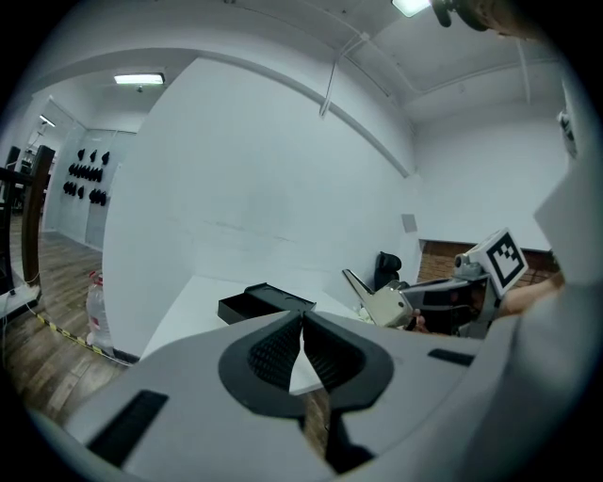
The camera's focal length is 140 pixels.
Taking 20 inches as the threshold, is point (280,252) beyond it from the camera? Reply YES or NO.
YES

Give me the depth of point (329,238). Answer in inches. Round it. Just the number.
38

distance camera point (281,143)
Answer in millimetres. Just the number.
762

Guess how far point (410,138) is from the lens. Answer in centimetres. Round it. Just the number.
143

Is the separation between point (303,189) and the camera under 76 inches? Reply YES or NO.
YES

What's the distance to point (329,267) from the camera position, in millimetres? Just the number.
988

